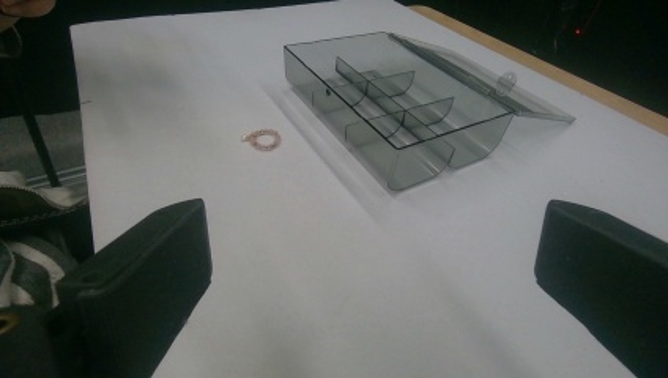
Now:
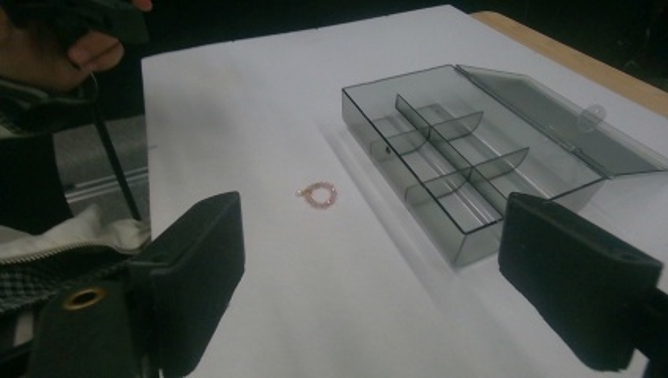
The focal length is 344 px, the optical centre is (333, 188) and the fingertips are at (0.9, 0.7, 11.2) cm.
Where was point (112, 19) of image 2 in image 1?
out of view
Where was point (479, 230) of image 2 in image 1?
[410, 147]
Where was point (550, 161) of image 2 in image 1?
[471, 107]
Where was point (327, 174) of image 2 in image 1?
[271, 123]
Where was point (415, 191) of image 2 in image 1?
[355, 128]
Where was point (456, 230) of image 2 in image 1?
[389, 147]
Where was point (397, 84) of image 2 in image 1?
[336, 45]
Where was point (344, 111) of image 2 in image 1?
[286, 66]
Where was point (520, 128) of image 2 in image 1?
[446, 82]
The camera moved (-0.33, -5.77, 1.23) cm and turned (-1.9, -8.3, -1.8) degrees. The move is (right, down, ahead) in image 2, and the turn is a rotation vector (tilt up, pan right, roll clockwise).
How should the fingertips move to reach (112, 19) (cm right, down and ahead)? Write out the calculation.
Match in image 1: out of view, so can't triangulate
Depth ~ 21.4 cm
Right of the camera ~ -13.9 cm
Down from the camera ~ -10.7 cm
Offset = (right, down, depth) - fingertips = (-13.9, -10.7, 21.4) - (0.9, 0.7, 11.2) = (-14.8, -11.4, 10.2) cm
If I closed now, would that point be between the fingertips? no
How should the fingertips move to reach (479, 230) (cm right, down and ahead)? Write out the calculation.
Match in image 1: (410, 147)
Lens distortion: small
Corrected for the turn = (410, 147) rotated by (1.9, 8.3, 1.8) degrees = (466, 137)
Disparity in y = 137 - 230 = -93 px
Pixels from centre = 137 - 188 = -51 px
Depth = (focal length * move down - pixels from centre * move ahead) / disparity = (344 * (-5.77) - (-51) * 1.23) / (-93) = (-1984.88 - (-62.73)) / (-93) = -1922.15 / (-93) = 20.7 cm
Right of the camera = (x - centre x) * depth / focal length = (479 - 333) * 20.7 / 344 = 8.8 cm
Down from the camera = (y - centre y) * depth / focal length = (230 - 188) * 20.7 / 344 = 2.5 cm
Offset = (right, down, depth) - fingertips = (8.8, 2.5, 20.7) - (0.9, 0.7, 11.2) = (7.9, 1.8, 9.5) cm
If I closed now, would that point be between the fingertips? no
